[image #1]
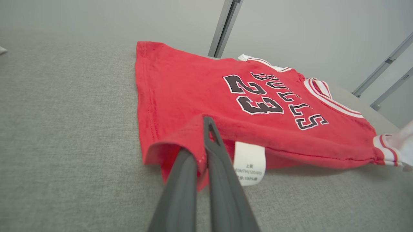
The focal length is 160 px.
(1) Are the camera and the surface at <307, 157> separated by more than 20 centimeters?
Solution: no
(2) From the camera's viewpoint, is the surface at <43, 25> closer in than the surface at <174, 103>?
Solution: no
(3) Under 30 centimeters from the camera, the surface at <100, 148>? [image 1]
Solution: yes
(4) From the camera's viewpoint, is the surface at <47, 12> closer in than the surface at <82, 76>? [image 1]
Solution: no
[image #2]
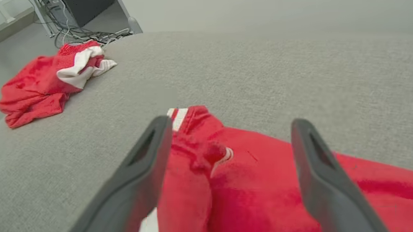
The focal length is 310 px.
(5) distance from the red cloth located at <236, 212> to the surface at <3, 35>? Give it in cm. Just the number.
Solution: 327.0
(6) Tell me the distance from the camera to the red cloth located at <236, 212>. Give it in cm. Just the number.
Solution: 17.4
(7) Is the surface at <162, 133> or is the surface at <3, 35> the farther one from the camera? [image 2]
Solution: surface at <3, 35>
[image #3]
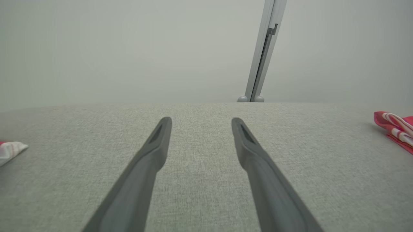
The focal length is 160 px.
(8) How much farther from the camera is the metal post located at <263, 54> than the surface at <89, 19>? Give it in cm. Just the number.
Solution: 13.1
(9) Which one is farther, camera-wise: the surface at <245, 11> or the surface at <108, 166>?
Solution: surface at <245, 11>
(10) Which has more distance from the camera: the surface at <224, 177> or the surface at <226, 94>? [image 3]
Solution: surface at <226, 94>
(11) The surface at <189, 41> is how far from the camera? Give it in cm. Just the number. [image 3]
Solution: 50.0
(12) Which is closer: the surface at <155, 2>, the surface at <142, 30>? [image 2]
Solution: surface at <155, 2>
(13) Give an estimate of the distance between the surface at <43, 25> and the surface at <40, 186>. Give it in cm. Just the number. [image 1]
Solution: 66.7
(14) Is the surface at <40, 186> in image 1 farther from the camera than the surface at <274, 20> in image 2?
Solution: no
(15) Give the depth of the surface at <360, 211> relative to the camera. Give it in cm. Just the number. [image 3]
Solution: 13.0
